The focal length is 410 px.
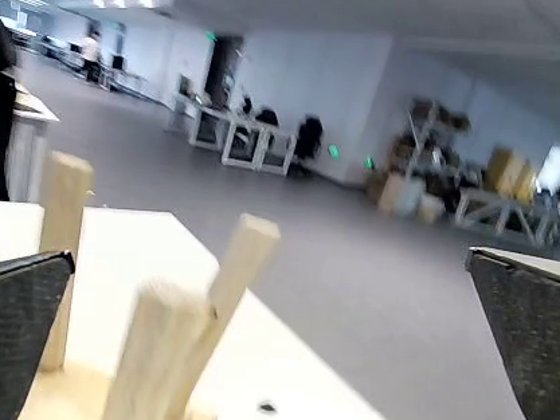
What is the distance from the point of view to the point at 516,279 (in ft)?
0.272

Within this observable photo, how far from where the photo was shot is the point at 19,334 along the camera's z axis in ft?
0.250

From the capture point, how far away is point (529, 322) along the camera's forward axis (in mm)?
78

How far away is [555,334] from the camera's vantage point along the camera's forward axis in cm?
7.1
